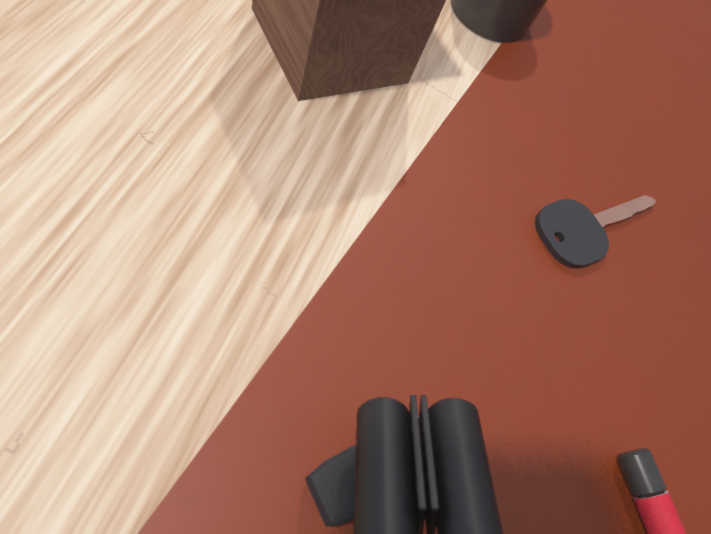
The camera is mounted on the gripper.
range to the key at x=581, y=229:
18 cm
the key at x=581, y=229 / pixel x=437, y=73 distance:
8 cm
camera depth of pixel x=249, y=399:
13 cm
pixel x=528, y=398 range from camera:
15 cm
